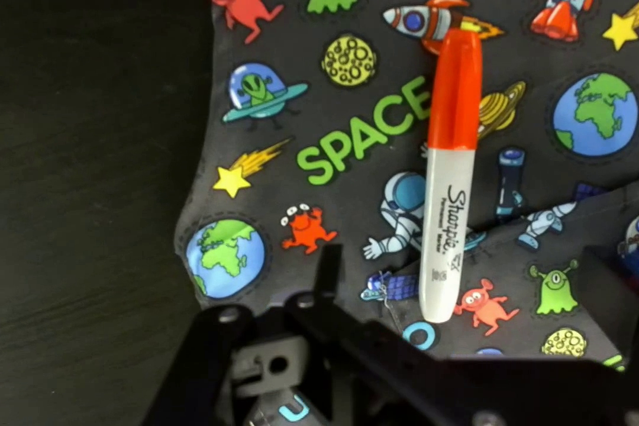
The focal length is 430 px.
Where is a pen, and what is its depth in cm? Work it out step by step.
Location: (456, 95)
Endpoints: (436, 322), (462, 30)
Span in the image = sqrt((462 - 436)**2 + (322 - 30)**2) = 293 px
Real span ~ 13.7 cm
Depth = focal length * real span / span in the image = 430 * 13.7 / 293 = 20.1 cm
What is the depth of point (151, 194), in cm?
21.0
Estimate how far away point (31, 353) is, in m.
0.23
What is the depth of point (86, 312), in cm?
22.5
